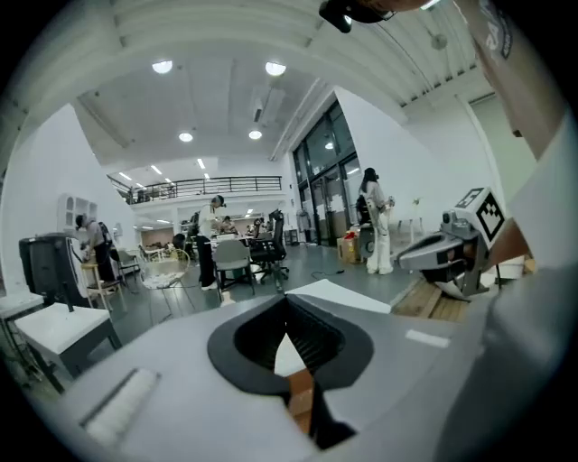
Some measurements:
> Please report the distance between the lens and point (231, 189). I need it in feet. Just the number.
18.0
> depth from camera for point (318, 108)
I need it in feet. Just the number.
11.6
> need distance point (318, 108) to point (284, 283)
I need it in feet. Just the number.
16.9
